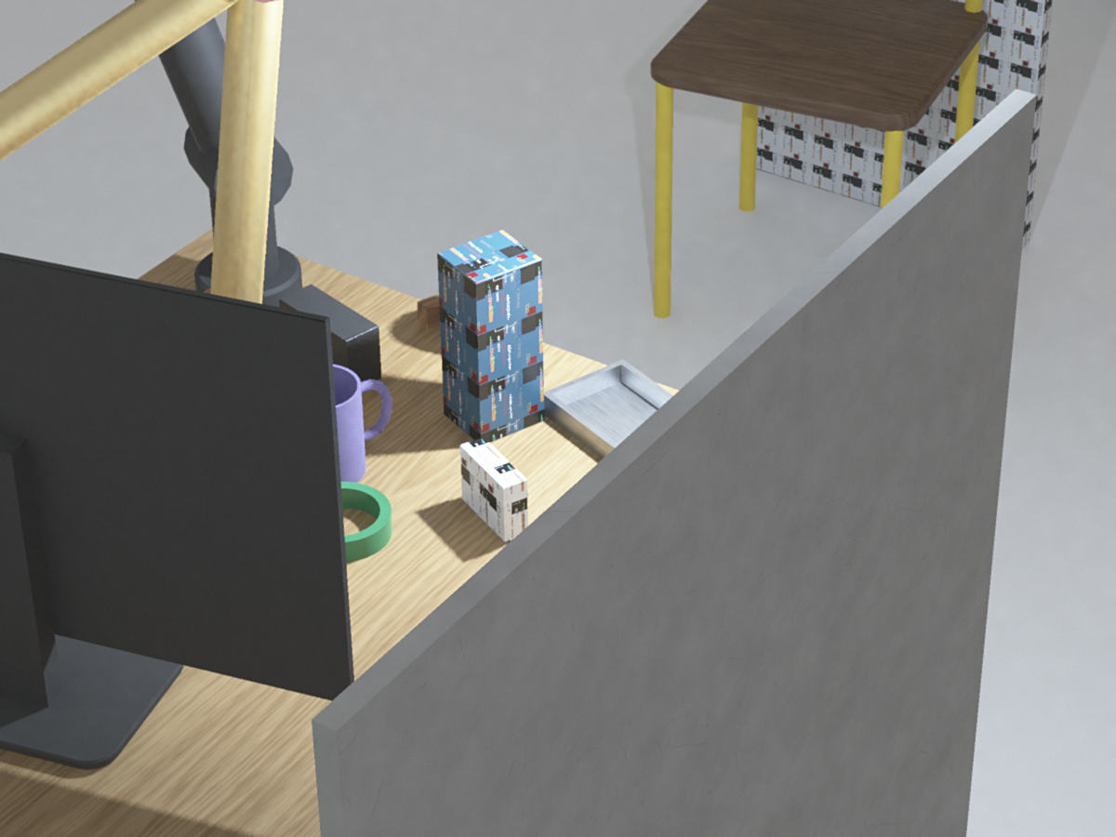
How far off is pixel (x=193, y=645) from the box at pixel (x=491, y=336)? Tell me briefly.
roughly 50 cm
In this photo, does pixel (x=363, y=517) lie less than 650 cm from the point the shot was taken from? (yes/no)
yes
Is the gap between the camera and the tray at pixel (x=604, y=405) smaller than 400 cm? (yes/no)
yes
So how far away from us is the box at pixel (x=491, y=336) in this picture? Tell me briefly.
That's 274 cm.
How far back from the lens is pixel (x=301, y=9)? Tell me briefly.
Maybe 563 cm.
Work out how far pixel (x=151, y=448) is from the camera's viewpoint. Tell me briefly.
229 cm.
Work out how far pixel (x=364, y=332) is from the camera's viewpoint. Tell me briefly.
That's 286 cm.
